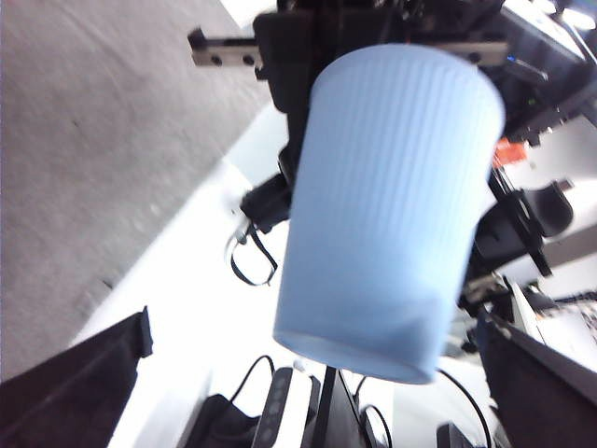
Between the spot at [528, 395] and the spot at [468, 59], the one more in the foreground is the spot at [528, 395].
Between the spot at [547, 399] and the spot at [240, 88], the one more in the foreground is the spot at [547, 399].
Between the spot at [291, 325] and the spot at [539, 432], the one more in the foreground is the spot at [539, 432].
